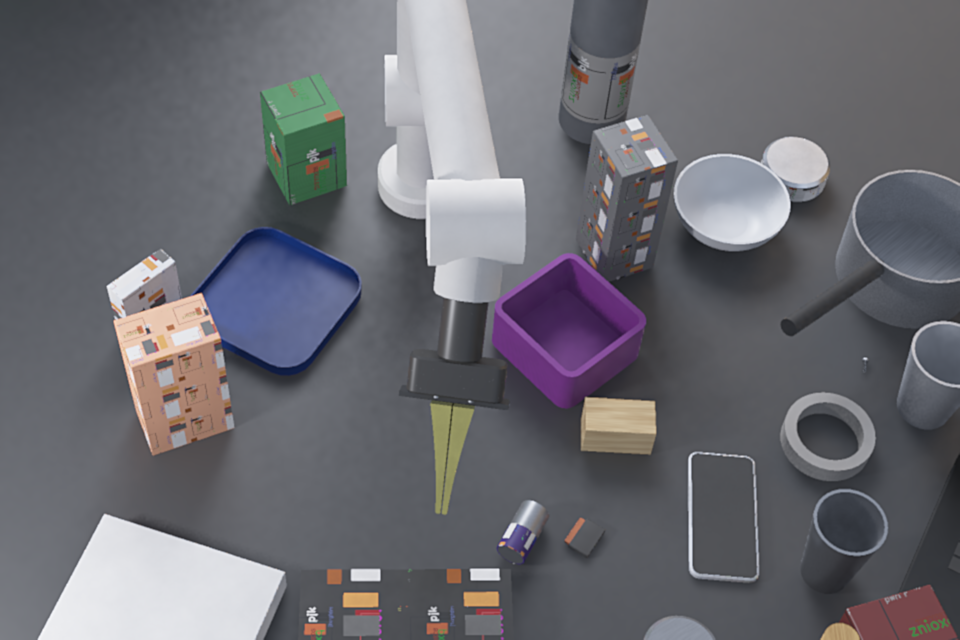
Distance from the box at (x=176, y=373) to the bowl at (x=731, y=202)? Close to 2.4 ft.
Distance from point (x=844, y=236) to the plug at (x=584, y=537)? Close to 1.7 ft.
Distance from point (x=415, y=170) to point (x=687, y=114)? Close to 1.3 ft.
Distance from point (x=381, y=231) to point (x=948, y=445)? Close to 2.3 ft.
Distance from point (x=891, y=311) to point (x=218, y=287)? Close to 2.6 ft.
